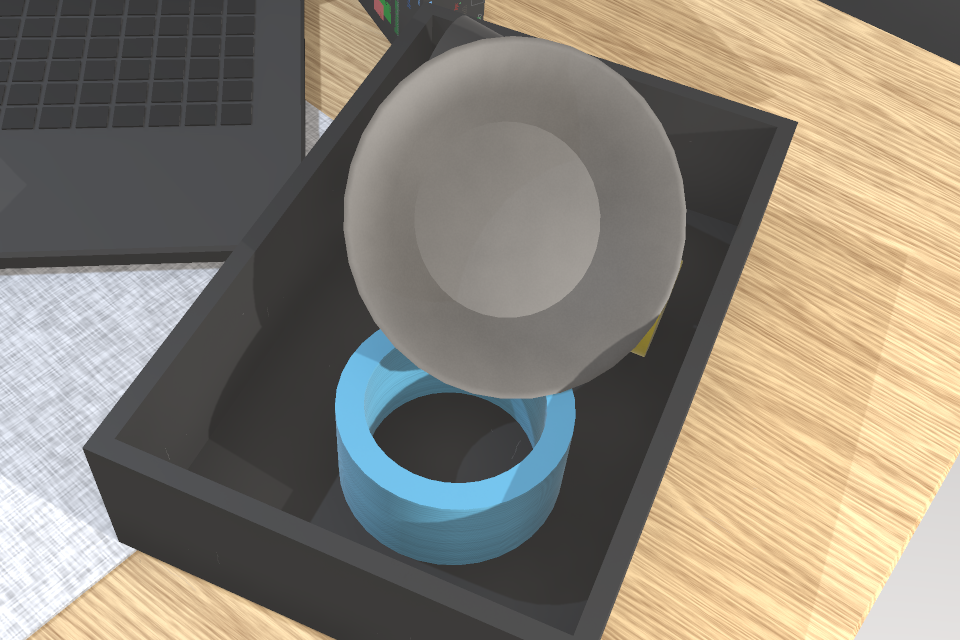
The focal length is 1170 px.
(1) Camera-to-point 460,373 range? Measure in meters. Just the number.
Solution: 0.478
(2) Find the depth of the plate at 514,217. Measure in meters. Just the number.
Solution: 0.496
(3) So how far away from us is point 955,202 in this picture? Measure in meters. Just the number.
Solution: 0.650
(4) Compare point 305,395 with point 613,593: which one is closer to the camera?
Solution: point 613,593
